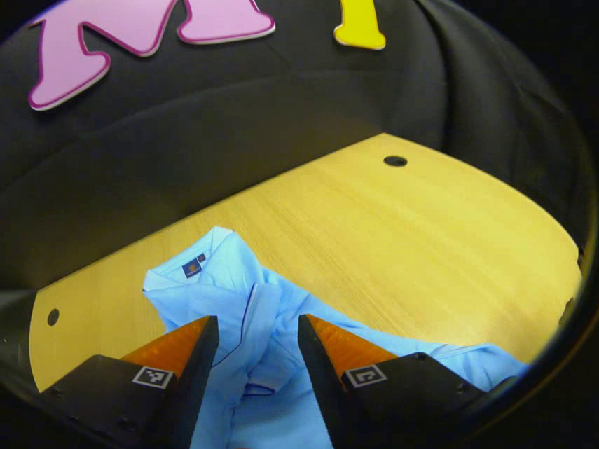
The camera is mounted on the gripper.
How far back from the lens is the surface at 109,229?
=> Looks like 298mm.
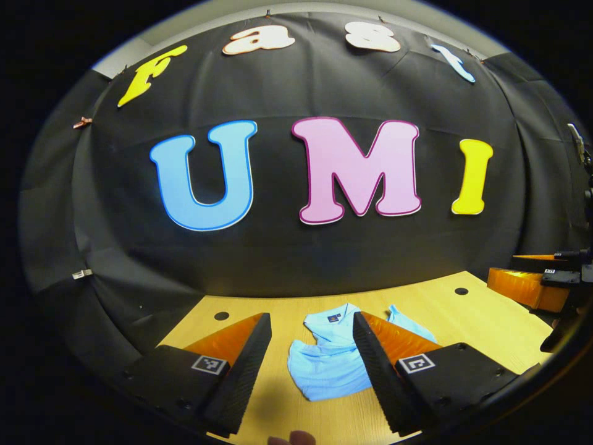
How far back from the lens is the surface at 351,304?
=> Looks like 559mm.
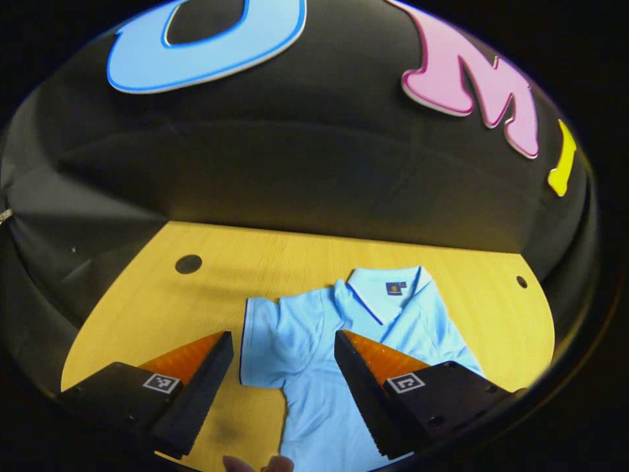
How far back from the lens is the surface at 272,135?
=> Looks like 248mm.
